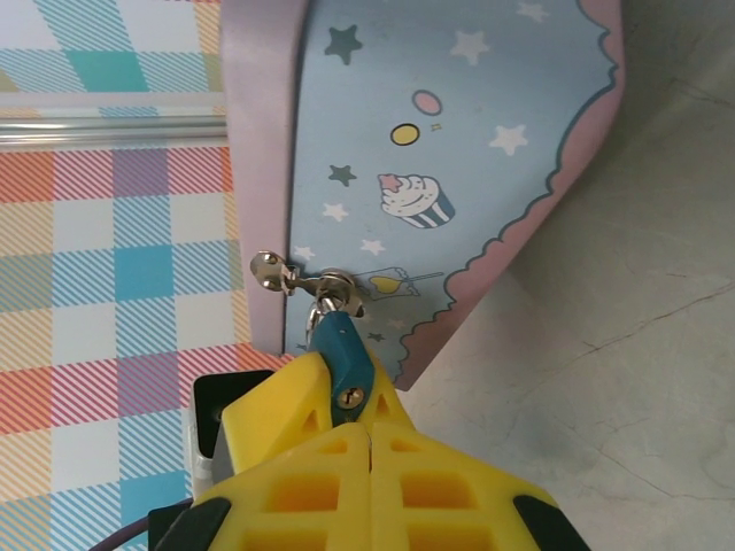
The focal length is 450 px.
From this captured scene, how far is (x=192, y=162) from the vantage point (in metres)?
0.78

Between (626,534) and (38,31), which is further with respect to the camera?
(38,31)

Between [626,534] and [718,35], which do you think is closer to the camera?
[718,35]

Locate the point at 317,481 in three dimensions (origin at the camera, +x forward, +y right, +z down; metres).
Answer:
(0.072, -0.007, 0.033)

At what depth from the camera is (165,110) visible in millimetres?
744

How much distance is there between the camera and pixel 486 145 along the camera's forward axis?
0.10m

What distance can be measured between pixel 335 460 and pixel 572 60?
0.08 metres

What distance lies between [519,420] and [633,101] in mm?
153

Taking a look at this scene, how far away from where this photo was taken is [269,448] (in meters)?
0.11

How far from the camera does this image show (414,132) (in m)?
0.10

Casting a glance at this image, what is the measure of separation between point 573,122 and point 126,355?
0.73 m

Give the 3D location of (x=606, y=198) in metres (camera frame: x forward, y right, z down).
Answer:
(0.157, 0.086, -0.028)

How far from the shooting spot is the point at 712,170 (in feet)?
0.40

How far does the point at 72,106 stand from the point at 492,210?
803 mm

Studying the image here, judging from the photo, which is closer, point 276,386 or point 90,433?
point 276,386

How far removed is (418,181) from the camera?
0.350 ft

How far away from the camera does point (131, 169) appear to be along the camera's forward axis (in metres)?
0.76
